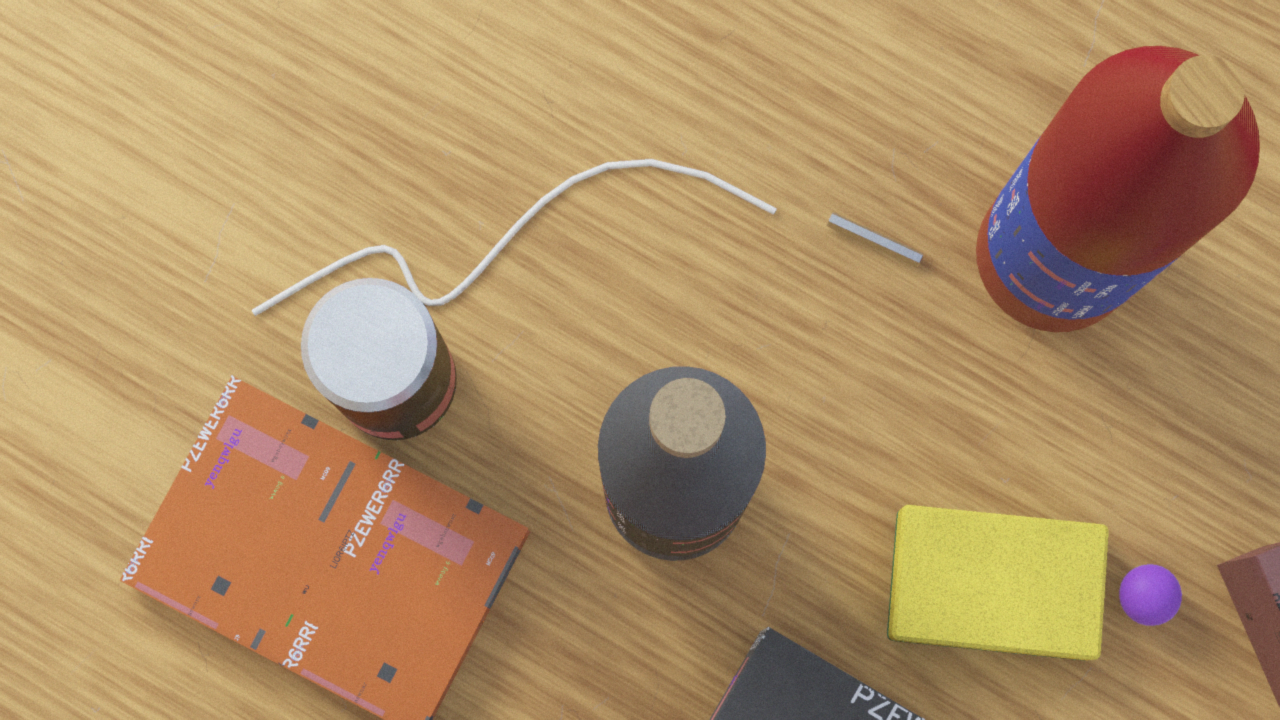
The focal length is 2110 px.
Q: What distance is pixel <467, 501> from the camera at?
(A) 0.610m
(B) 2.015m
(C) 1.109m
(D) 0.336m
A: C
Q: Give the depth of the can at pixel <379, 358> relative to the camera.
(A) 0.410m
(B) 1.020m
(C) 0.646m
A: B
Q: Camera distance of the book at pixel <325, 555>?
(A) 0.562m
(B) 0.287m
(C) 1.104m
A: C
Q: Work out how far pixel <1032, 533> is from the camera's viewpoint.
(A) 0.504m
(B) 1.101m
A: B
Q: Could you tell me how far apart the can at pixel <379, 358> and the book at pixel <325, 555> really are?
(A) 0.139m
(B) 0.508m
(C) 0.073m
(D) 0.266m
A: A
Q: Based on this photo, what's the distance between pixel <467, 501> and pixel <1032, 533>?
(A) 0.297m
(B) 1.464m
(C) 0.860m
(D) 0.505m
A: A
